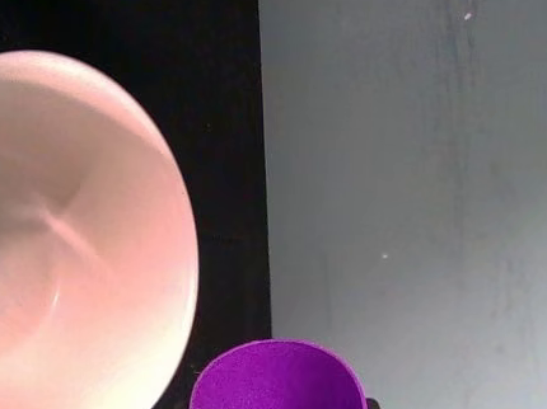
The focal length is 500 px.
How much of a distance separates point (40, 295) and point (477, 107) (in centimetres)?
62.6

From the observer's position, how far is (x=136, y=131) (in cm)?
20.3

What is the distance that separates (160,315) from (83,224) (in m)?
0.060

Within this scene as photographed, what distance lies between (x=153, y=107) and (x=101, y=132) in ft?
0.476

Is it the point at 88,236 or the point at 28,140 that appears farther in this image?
the point at 88,236

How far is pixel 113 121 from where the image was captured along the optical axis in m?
0.199

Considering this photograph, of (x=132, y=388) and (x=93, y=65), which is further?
(x=93, y=65)

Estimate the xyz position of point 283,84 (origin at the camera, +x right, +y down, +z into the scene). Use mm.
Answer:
(14, -194, 830)

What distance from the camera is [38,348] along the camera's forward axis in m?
0.218

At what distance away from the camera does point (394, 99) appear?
0.745 m

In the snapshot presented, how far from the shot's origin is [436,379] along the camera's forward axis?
66.5 cm

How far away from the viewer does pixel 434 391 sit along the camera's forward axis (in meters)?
0.664

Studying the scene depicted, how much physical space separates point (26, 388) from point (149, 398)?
0.053m

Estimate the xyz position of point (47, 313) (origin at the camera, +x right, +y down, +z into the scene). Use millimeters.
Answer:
(-108, 52, 231)

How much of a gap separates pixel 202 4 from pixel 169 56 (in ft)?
0.247

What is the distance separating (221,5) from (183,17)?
6.6cm

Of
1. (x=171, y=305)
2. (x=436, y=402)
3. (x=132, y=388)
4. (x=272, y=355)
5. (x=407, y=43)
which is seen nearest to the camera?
(x=272, y=355)

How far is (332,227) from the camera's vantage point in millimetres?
757

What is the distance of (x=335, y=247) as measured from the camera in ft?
2.466

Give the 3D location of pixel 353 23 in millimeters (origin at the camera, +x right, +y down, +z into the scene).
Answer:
(120, -276, 791)

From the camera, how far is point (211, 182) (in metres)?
0.391

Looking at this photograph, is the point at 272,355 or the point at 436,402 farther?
the point at 436,402

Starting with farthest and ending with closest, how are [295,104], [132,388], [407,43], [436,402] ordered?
1. [295,104]
2. [407,43]
3. [436,402]
4. [132,388]
